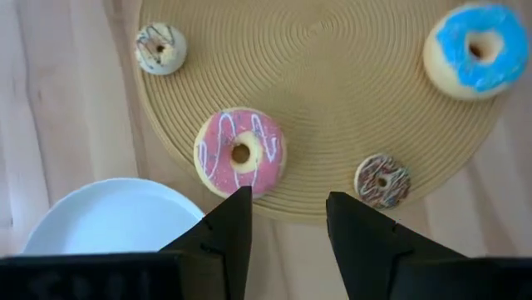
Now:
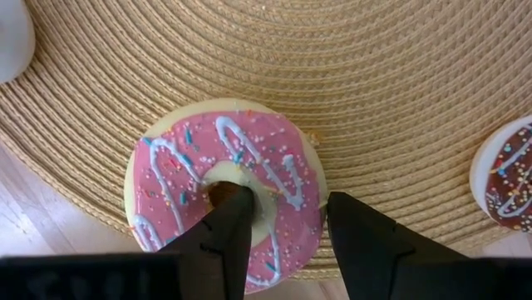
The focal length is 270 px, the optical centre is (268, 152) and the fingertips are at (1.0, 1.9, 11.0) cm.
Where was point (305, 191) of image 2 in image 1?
[276, 155]
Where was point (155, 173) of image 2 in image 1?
[219, 125]
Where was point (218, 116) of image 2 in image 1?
[253, 113]
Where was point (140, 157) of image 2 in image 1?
[215, 117]
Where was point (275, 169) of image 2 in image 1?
[267, 141]
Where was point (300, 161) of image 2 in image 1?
[278, 142]
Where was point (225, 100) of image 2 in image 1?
[257, 110]
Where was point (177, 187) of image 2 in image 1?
[225, 135]
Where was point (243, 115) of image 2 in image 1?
[263, 116]
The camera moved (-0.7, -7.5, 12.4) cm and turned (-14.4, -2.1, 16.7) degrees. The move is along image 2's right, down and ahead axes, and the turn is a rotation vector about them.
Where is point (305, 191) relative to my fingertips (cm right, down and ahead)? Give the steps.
Match in image 1: (276, 155)
Lens distortion: small
Corrected for the turn = (276, 155) rotated by (14.4, 2.1, -16.7) degrees = (277, 83)
Disparity in y = 83 − 191 = -108 px
Pixels from centre = 83 − 152 = -69 px
Depth = (focal length × move down − pixels from centre × move ahead) / disparity = (270 × (-7.5) − (-69) × 12.4) / (-108) = (-2025 − (-855.6)) / (-108) = -1169.4 / (-108) = 10.8 cm
Right of the camera = (x − centre x) × depth / focal length = (305 − 268) × 10.8 / 270 = 1.5 cm
Down from the camera = (y − centre y) × depth / focal length = (191 − 152) × 10.8 / 270 = 1.6 cm
Offset = (right, down, depth) − fingertips = (1.5, 1.6, 10.8) − (1.0, 1.9, 11.0) = (0.5, -0.3, -0.2) cm
Between the fingers? yes
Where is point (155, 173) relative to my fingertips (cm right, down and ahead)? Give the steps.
Match in image 1: (219, 125)
Lens distortion: small
Corrected for the turn = (219, 125) rotated by (14.4, 2.1, -16.7) degrees = (211, 70)
Disparity in y = 70 − 173 = -103 px
Pixels from centre = 70 − 152 = -82 px
Depth = (focal length × move down − pixels from centre × move ahead) / disparity = (270 × (-7.5) − (-82) × 12.4) / (-103) = (-2025 − (-1016.8)) / (-103) = -1008.2 / (-103) = 9.8 cm
Right of the camera = (x − centre x) × depth / focal length = (155 − 268) × 9.8 / 270 = -4.1 cm
Down from the camera = (y − centre y) × depth / focal length = (173 − 152) × 9.8 / 270 = 0.8 cm
Offset = (right, down, depth) − fingertips = (-4.1, 0.8, 9.8) − (1.0, 1.9, 11.0) = (-5.1, -1.1, -1.2) cm
Between the fingers? no
